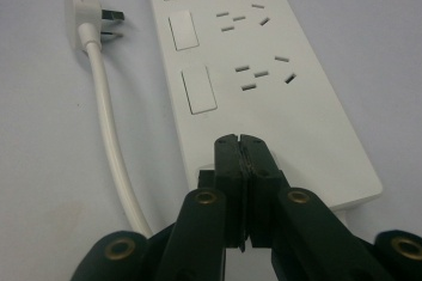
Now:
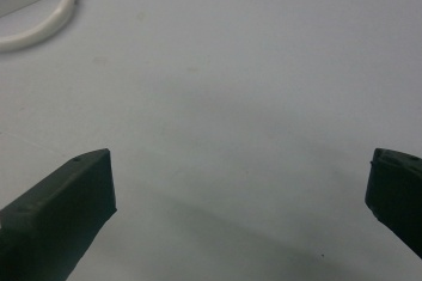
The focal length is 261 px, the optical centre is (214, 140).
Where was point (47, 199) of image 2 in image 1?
on the gripper
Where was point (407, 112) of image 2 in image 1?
out of view
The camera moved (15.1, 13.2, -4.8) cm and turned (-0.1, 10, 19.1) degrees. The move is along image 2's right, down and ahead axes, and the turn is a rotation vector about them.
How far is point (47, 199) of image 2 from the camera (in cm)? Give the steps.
Match in image 1: it moves with the camera, so can't triangulate
Depth by eye ≈ 6.0 cm
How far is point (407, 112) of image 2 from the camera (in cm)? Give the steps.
Match in image 1: out of view, so can't triangulate
Depth by eye ≈ 14.4 cm
